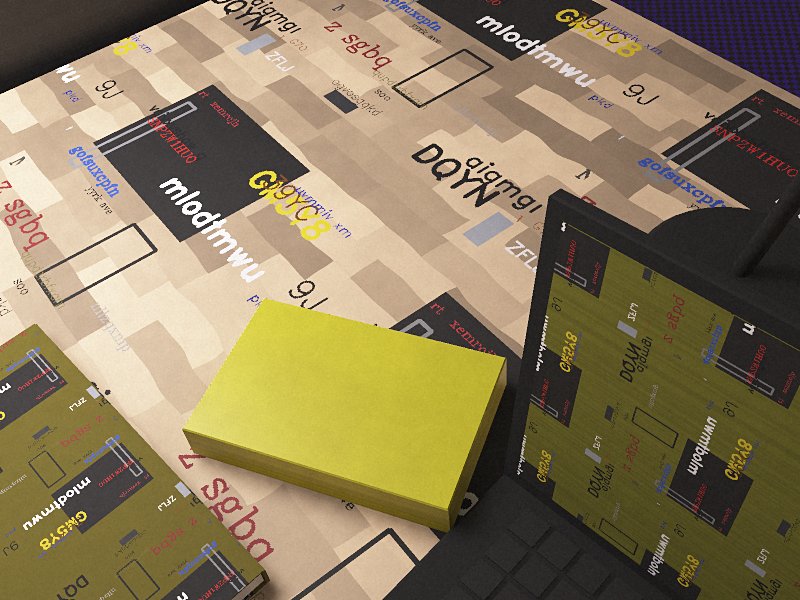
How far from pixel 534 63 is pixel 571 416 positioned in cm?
42.3

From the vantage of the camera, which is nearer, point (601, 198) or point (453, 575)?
point (453, 575)

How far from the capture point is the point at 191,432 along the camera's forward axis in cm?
51.3

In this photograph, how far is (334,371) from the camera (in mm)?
531

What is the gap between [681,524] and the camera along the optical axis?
1.334 feet

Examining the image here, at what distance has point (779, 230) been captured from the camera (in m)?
0.525

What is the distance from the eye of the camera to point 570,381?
1.358 ft

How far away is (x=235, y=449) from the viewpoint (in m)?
0.508

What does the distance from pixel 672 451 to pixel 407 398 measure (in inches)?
6.70

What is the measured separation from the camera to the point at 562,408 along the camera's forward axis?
0.428 m

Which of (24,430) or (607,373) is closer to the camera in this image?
(607,373)

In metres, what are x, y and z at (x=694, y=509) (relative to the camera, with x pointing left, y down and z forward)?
(-0.130, 0.093, 0.395)

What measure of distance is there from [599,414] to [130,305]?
1.150ft

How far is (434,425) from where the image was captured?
500 millimetres

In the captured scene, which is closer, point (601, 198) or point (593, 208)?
point (593, 208)

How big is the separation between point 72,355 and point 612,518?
363 mm

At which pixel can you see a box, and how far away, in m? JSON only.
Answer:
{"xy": [352, 411], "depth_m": 0.511}

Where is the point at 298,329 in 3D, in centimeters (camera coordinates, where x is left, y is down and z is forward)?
(6.3, 1.8, 55.5)
